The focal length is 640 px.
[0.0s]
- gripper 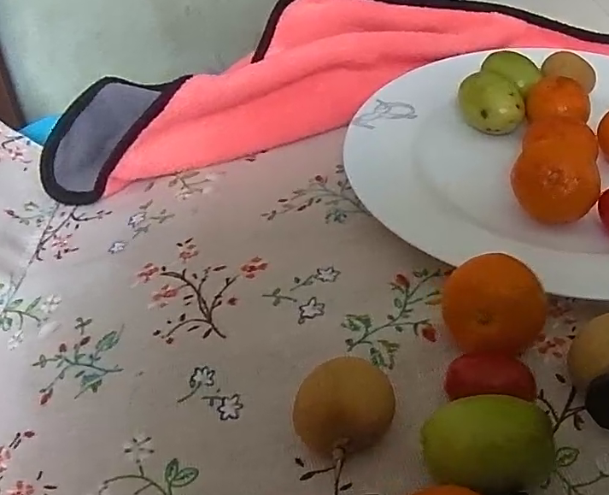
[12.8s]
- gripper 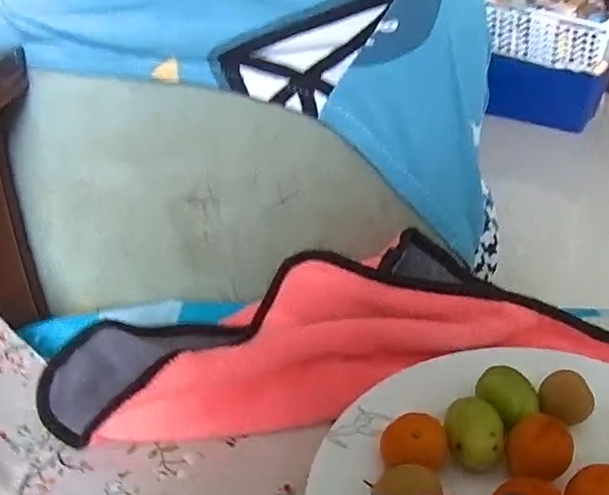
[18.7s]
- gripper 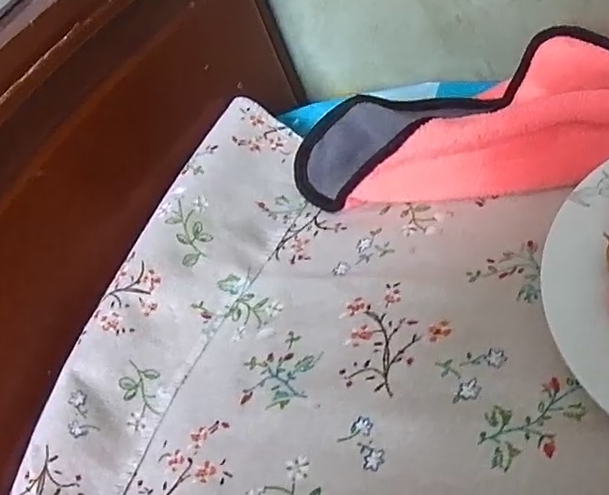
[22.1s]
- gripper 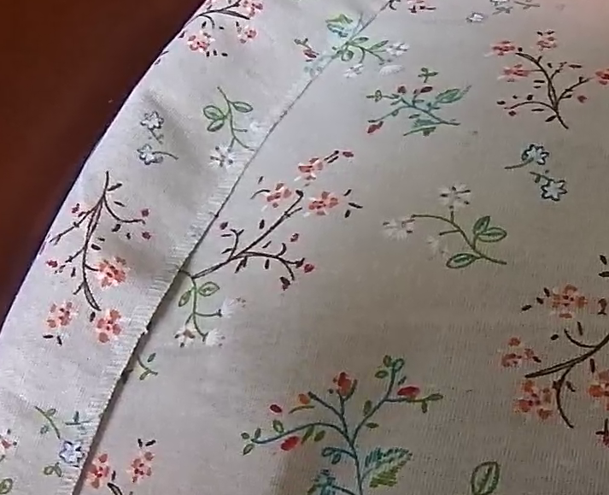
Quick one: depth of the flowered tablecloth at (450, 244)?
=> 19.7 centimetres
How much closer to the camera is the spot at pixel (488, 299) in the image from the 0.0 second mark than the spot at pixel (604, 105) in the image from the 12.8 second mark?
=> 175.4 centimetres
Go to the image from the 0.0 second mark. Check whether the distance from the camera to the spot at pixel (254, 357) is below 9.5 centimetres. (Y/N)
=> N
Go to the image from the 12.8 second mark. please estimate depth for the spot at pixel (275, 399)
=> 31.1 centimetres
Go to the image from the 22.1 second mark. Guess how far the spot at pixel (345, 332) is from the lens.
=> 19.1 centimetres
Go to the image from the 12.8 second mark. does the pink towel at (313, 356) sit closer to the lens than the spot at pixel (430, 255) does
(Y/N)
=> Y
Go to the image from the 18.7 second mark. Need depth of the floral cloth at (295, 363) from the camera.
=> 29.4 centimetres
